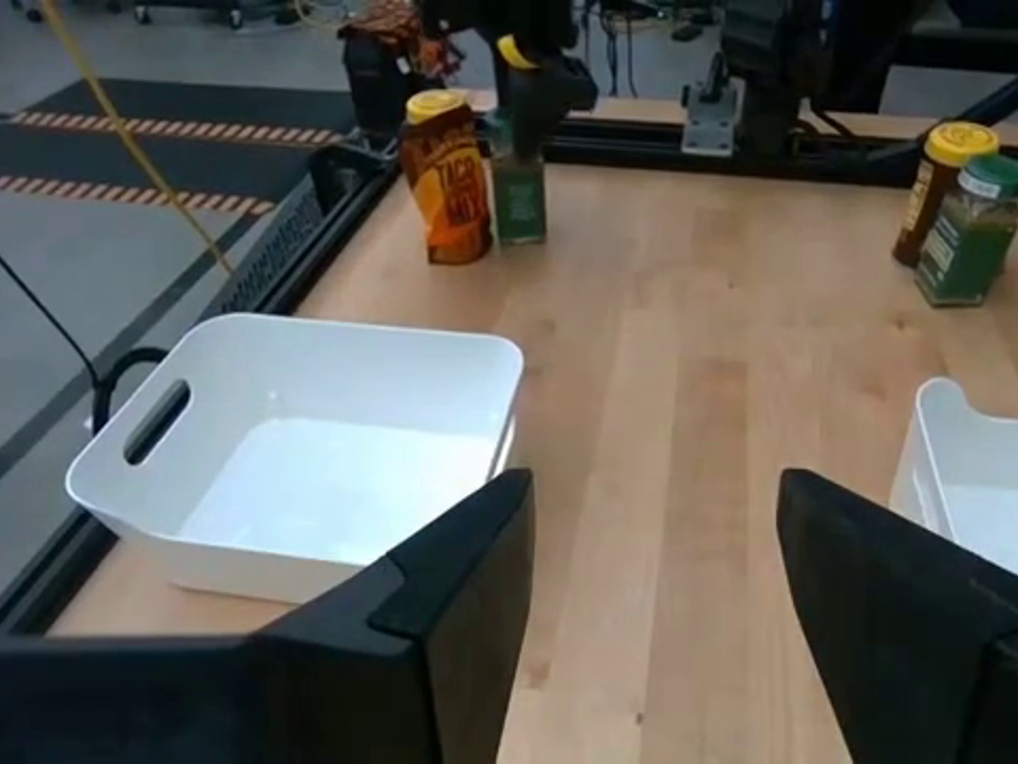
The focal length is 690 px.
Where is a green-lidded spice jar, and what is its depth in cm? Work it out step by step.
Position in the image: (968, 240)
Edge pixels: (943, 304), (1003, 157)
Apparent span = sqrt((1003 - 943)^2 + (304 - 157)^2) = 159 px
Actual span: about 11.0 cm
Distance = focal length * actual span / apparent span = 690 * 11.0 / 159 = 47.7 cm
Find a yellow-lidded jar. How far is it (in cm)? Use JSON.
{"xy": [959, 141], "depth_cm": 50.0}
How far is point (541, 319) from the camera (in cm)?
52.6
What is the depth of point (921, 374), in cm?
47.7
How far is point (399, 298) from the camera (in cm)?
54.5
